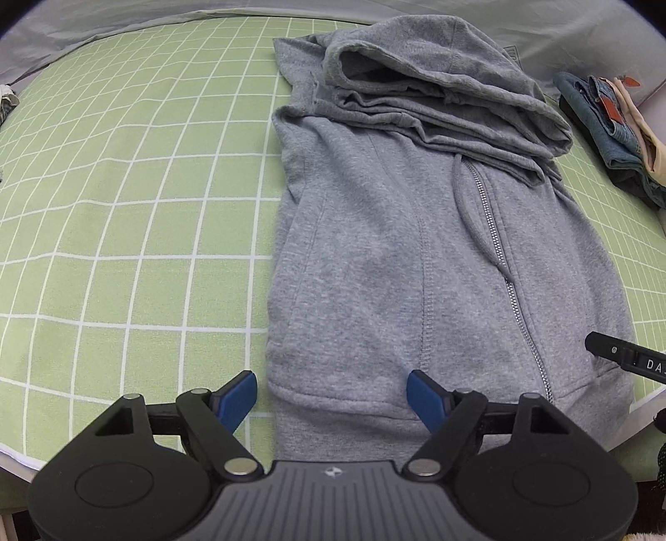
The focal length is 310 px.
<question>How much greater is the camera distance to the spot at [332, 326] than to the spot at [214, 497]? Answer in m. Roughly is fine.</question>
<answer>About 0.09 m.</answer>
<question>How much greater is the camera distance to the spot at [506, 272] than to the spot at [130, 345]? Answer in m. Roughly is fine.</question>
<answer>About 0.05 m.</answer>
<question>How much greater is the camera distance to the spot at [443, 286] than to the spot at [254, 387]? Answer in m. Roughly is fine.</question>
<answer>About 0.04 m.</answer>
